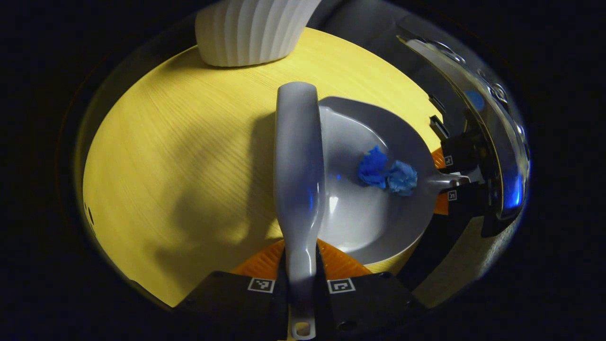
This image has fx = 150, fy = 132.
Compare the depth of the dustpan and the spot at (x=252, y=269); which is closer to the camera?
=> spot at (x=252, y=269)
